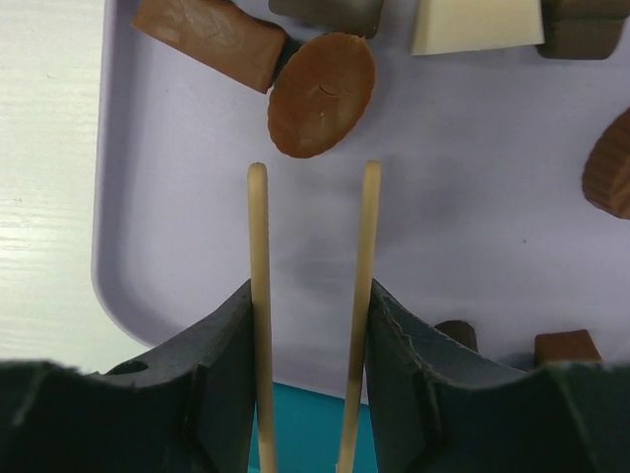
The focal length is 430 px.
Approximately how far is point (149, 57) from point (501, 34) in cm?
9.6

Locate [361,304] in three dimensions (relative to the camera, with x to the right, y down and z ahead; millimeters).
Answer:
(14, 20, 127)

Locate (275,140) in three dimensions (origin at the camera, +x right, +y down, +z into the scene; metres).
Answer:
(-0.011, -0.027, 0.120)

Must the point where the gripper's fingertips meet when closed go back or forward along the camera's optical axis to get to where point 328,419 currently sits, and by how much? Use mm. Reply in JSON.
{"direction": "forward", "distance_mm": 27}

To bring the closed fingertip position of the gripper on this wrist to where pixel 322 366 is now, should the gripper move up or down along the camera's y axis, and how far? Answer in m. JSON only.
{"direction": "down", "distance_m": 0.041}

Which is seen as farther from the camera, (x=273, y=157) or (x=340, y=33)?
(x=273, y=157)

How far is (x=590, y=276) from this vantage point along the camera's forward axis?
15.8 centimetres

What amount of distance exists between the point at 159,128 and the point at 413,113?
0.264 feet

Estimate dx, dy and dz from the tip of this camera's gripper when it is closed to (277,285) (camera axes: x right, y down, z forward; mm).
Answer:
(-14, 2, 19)

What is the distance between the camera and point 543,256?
0.155m

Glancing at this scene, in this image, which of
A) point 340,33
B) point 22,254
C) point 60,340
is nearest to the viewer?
point 340,33

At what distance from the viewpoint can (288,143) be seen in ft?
0.391

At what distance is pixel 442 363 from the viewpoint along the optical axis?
0.075m

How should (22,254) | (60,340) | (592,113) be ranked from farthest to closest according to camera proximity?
1. (60,340)
2. (22,254)
3. (592,113)

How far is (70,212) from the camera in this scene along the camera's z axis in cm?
15.7

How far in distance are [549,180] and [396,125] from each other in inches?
2.16

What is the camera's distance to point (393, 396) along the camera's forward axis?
8.3cm

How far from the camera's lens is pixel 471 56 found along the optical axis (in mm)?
121

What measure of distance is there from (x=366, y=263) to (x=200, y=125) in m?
0.068

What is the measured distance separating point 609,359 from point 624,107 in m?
0.111

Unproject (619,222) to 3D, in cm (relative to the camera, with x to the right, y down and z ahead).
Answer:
(10.6, -0.5, 14.6)

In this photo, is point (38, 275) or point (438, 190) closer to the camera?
point (438, 190)

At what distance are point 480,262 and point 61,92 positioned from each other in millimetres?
154

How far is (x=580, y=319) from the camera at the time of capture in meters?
0.169

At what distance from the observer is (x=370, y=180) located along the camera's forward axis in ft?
0.388

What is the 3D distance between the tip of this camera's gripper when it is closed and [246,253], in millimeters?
29

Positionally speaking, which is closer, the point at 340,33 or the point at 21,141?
the point at 340,33
